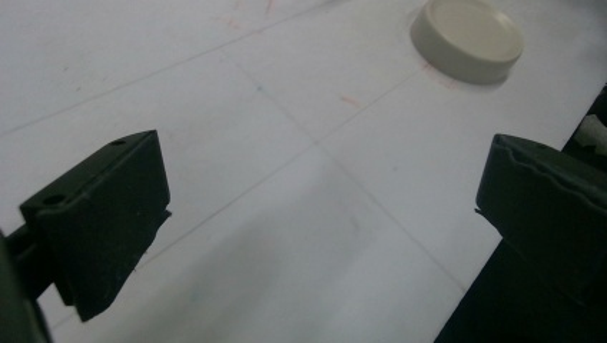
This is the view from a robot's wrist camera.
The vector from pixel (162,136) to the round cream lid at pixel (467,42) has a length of 21.5 centimetres.
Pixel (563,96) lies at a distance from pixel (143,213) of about 31.1 centimetres.
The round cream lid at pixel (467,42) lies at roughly 22.3 centimetres from the camera.
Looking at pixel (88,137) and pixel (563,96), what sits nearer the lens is pixel (88,137).
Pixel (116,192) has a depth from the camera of 6.6 centimetres.
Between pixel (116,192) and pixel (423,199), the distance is 15.0 centimetres.
